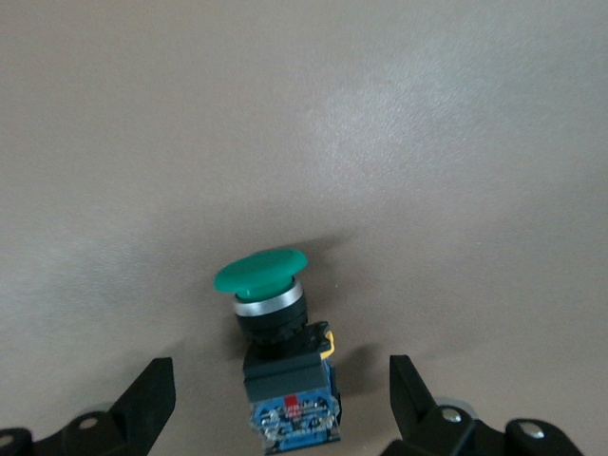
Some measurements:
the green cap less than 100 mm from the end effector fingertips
Yep.
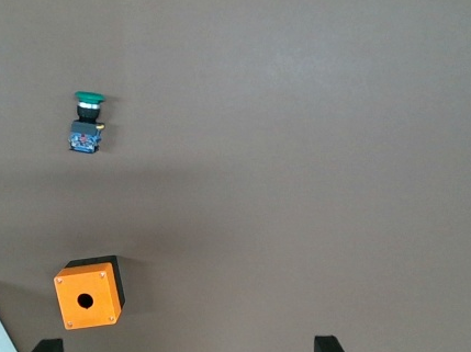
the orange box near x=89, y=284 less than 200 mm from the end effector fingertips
Nope.
